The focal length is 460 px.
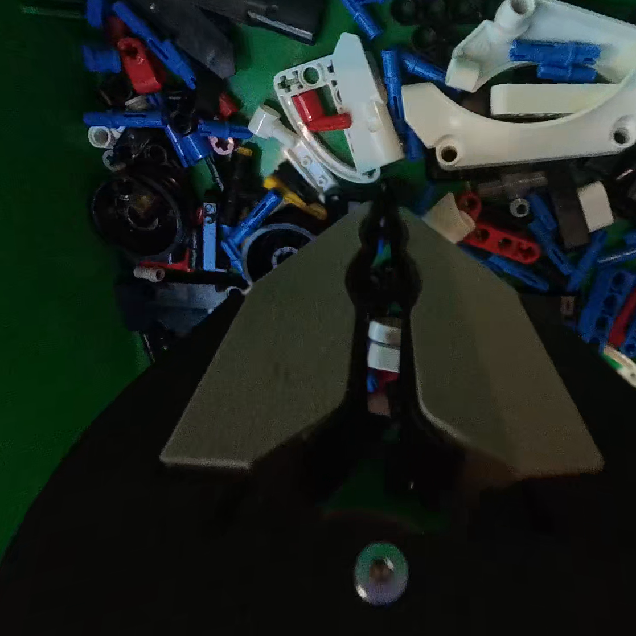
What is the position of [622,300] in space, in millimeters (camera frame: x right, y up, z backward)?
(105, 6, -144)

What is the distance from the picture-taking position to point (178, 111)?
0.140 meters

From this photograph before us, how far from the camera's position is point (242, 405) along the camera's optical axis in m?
0.078

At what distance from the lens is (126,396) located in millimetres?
82

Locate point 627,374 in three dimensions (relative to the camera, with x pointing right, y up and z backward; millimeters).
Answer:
(113, -20, -157)

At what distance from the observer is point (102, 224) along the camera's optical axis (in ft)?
0.517

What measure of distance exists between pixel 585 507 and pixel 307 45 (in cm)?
13.2

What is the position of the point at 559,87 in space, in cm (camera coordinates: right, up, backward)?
(6.5, 6.2, -10.8)

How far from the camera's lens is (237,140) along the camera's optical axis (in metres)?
0.146

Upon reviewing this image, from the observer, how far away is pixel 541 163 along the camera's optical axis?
125mm

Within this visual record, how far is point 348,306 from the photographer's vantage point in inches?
3.67

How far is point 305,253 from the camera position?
0.357 ft

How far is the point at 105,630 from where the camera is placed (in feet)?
0.178
